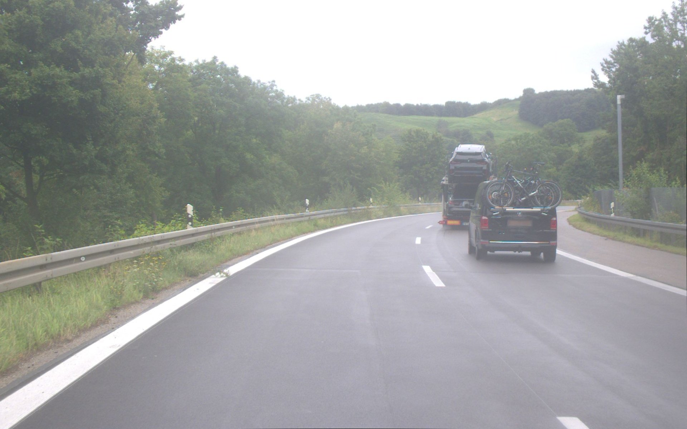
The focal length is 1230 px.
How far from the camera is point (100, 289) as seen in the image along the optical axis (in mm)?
16061

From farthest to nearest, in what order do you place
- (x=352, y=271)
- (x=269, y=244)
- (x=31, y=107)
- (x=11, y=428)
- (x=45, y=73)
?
(x=269, y=244) > (x=31, y=107) > (x=45, y=73) > (x=352, y=271) > (x=11, y=428)

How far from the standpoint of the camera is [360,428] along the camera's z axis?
813 centimetres

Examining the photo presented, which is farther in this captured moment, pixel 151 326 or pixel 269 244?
pixel 269 244

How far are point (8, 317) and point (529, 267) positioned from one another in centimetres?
1741

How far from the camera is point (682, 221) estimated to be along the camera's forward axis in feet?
133

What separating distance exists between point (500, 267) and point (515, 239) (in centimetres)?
90

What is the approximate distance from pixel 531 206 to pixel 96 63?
1075 cm

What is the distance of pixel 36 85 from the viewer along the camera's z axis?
1093 inches

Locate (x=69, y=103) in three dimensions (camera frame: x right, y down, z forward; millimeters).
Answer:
(-6222, -2427, 28111)

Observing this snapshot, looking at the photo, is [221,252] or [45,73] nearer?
[221,252]

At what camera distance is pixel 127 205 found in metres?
47.0

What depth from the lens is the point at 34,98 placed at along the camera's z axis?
90.8ft

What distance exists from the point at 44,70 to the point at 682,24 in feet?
124

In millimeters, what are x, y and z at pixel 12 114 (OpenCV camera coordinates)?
(-7882, -2273, 29388)

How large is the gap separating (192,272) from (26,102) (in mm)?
8390

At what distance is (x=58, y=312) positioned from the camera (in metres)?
13.3

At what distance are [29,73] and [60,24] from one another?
1372mm

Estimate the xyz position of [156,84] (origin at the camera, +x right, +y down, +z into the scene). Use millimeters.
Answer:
(-10195, -6901, 67495)

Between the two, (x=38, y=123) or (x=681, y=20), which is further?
(x=681, y=20)

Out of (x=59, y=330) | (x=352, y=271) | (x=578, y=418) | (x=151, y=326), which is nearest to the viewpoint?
(x=578, y=418)

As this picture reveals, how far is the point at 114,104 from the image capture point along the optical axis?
2946 cm

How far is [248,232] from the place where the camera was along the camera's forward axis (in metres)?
33.8
